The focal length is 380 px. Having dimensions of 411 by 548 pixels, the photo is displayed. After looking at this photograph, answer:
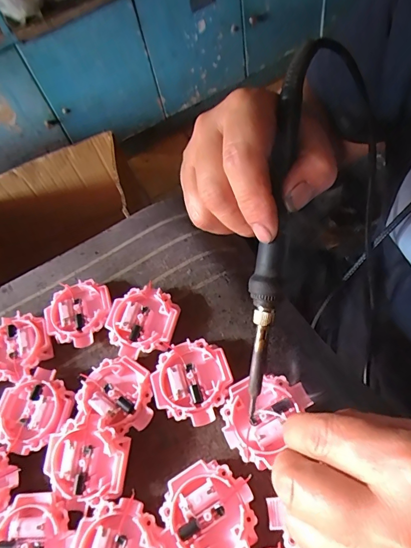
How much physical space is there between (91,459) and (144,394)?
4.9 centimetres

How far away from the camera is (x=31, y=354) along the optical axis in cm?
28.2

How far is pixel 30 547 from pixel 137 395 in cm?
10.1

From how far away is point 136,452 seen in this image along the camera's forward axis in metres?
0.244

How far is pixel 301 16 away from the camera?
1.361 m

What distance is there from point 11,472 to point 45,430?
0.032 metres

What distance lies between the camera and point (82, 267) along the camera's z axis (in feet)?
1.090

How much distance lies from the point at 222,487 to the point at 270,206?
159 millimetres

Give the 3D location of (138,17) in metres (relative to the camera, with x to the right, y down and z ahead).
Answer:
(-0.203, -0.774, 1.151)

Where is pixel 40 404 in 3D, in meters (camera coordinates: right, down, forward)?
(-0.112, 0.089, 0.260)

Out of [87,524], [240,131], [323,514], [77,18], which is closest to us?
[323,514]

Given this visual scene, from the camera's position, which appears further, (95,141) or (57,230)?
(57,230)

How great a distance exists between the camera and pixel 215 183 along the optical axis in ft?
0.666

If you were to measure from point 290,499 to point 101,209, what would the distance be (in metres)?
0.788

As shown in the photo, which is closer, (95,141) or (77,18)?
(95,141)

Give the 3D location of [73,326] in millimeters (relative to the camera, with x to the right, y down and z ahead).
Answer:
(-100, 40, 289)

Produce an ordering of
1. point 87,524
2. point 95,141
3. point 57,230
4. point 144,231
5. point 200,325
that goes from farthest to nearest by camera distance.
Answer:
1. point 57,230
2. point 95,141
3. point 144,231
4. point 200,325
5. point 87,524

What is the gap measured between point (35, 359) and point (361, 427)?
0.229 meters

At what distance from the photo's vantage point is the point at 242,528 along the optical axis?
20.6 centimetres

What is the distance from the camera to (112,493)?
8.90 inches

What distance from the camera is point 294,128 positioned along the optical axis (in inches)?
8.19

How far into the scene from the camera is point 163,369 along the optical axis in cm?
25.8

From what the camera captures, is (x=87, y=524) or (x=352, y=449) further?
(x=87, y=524)
